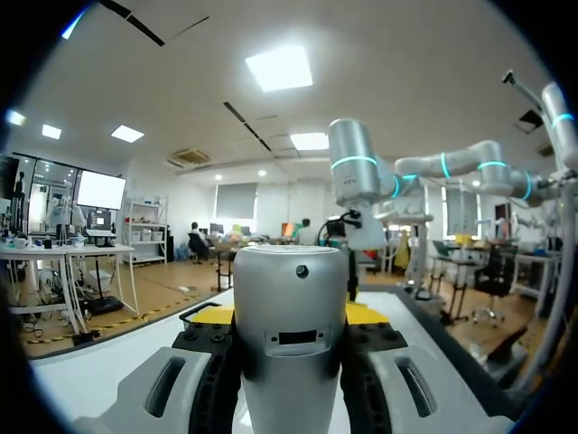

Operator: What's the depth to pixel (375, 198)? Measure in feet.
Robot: 1 ft
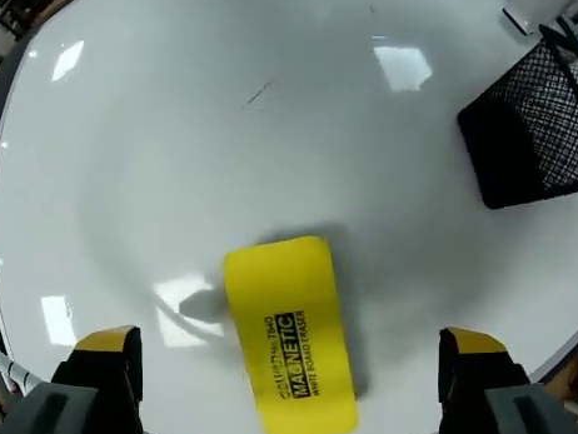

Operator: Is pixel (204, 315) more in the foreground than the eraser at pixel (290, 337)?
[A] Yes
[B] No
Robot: [B]
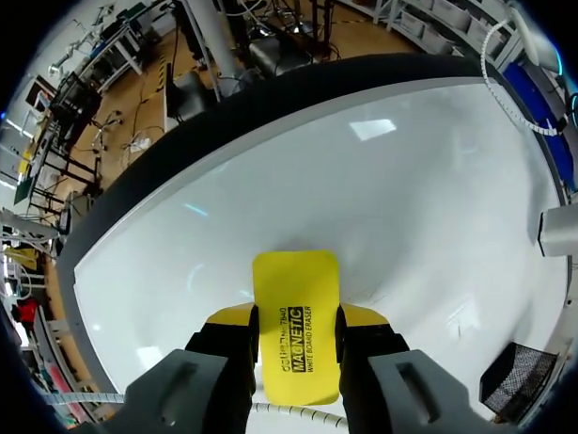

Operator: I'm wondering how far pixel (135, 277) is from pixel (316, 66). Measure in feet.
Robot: 1 ft
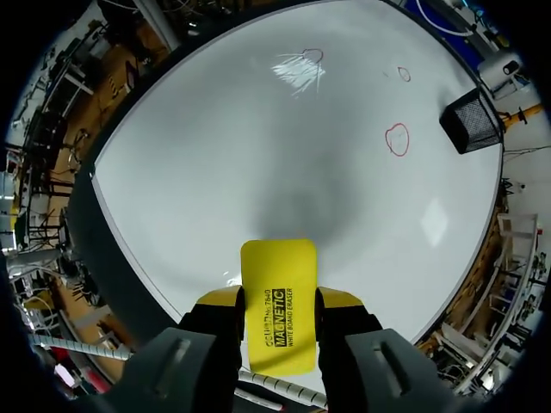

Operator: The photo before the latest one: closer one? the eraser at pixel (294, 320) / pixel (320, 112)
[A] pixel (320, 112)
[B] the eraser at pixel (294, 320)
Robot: [B]
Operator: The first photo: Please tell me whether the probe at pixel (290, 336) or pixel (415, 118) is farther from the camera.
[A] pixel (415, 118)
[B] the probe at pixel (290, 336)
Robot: [A]
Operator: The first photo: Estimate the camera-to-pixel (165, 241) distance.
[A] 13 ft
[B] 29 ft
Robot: [A]
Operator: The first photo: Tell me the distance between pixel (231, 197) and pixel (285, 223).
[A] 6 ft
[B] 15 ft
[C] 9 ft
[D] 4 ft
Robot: [A]
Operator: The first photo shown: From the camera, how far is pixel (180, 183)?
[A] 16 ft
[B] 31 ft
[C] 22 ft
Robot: [A]
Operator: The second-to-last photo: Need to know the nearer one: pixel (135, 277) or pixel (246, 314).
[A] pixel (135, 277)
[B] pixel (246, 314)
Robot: [B]
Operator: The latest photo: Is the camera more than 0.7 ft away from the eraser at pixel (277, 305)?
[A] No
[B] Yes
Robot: [A]
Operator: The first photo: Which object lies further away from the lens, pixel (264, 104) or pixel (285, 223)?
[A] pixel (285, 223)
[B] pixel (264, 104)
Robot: [A]
